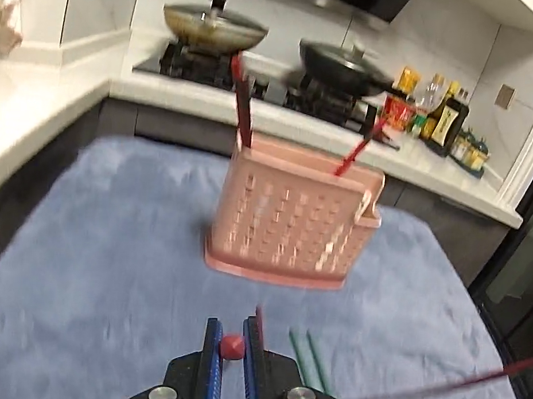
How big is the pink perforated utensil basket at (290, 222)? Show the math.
Real span ≈ 16.1 cm
Edge pixels: (277, 283), (316, 151)
Span in pixels = sqrt((316 - 277)^2 + (283 - 151)^2) = 138 px
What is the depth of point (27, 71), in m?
0.62
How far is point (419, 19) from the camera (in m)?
1.05
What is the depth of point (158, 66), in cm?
86.0
